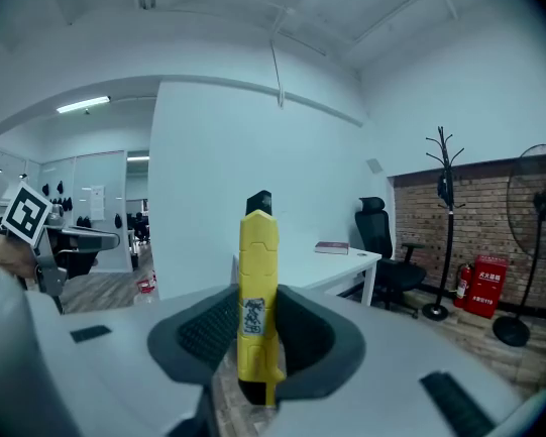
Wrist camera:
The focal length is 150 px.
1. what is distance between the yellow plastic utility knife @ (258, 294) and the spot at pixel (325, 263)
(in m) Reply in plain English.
Straight-line distance, the yellow plastic utility knife @ (258, 294) to the spot at pixel (325, 263): 0.836 m.
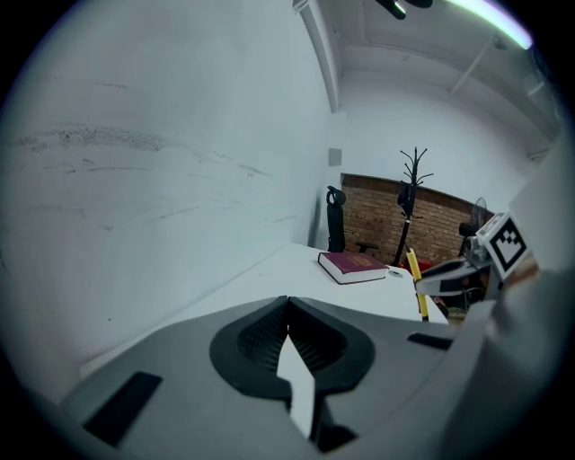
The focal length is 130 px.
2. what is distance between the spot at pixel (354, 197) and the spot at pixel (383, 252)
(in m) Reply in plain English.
Straight-line distance, the spot at pixel (354, 197) to the spot at pixel (383, 252): 0.890 m.
